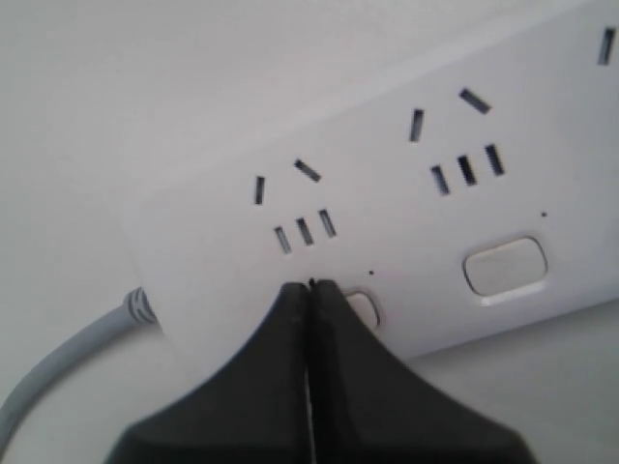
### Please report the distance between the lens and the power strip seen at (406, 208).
The power strip seen at (406, 208) sits about 12.1 cm away.

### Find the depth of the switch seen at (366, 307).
Maybe 11.8 cm.

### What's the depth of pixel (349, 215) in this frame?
Estimated at 12.4 cm.

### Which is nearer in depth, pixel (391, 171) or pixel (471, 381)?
That would be pixel (391, 171).

